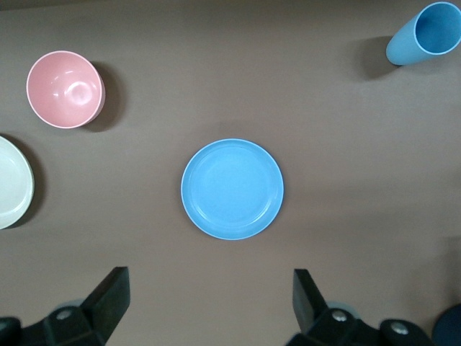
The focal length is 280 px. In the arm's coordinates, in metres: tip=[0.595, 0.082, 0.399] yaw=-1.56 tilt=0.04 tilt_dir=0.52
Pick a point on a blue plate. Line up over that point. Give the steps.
Blue plate: pixel (232, 189)
Going straight down, the gripper lands at: (229, 188)
Offset right in the image: about 0.006 m
Offset up in the image: about 0.000 m
Image right, in the arm's axes = (cos(yaw), sin(yaw)) = (cos(-1.56), sin(-1.56)) = (0.011, -1.000)
Image up, in the arm's axes = (-sin(yaw), cos(yaw)) = (1.000, 0.011)
Move = offset right * image right + offset up * image up = 0.006 * (0.011, -1.000) + 0.000 * (1.000, 0.011) = (0.000, -0.006) m
Goal = tip + move = (0.595, 0.082) + (0.000, -0.006) = (0.595, 0.076) m
Length of the move = sqrt(0.000^2 + (-0.006)^2) = 0.006 m
Lined up before moving (within 0.02 m)? 0.006 < 0.02, so yes
